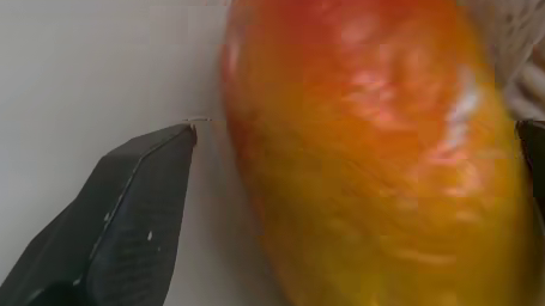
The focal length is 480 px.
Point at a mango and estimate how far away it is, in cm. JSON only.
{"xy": [381, 164], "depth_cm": 7.1}
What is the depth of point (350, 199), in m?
0.072
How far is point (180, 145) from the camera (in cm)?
8.6
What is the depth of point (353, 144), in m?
0.071
